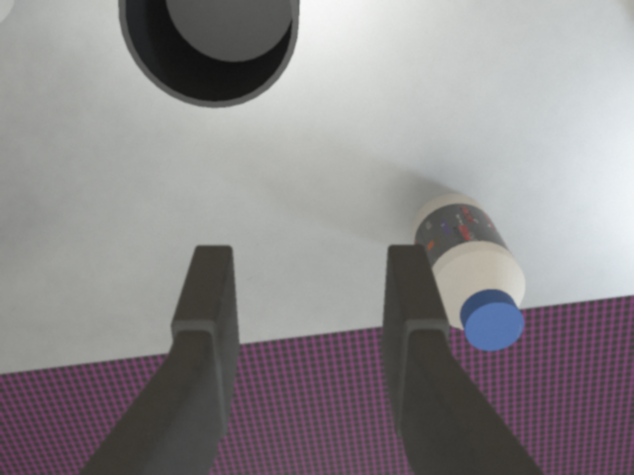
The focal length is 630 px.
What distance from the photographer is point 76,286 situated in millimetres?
435

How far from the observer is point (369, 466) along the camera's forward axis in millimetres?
1742

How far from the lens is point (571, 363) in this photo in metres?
1.588

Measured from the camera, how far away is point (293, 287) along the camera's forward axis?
0.438 metres

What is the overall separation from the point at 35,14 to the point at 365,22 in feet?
0.608

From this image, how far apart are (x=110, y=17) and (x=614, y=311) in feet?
4.798

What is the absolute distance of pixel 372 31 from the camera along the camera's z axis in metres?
0.360

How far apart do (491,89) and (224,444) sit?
151.2cm

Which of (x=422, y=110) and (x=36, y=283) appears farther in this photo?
(x=36, y=283)

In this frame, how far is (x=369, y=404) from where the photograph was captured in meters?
1.638

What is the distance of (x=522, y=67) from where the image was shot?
371mm

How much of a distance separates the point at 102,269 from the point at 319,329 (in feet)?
0.514

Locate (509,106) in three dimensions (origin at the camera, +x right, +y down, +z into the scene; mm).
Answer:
(117, -80, 381)

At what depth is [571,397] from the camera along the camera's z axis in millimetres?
1639

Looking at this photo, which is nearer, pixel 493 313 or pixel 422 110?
pixel 493 313

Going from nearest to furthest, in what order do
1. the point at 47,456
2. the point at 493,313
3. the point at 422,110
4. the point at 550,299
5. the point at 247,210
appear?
the point at 493,313 < the point at 422,110 < the point at 247,210 < the point at 550,299 < the point at 47,456

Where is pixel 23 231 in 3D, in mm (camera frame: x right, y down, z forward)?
(-194, -4, 414)

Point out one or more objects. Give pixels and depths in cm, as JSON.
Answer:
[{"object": "bottle", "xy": [472, 270], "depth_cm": 33.4}]
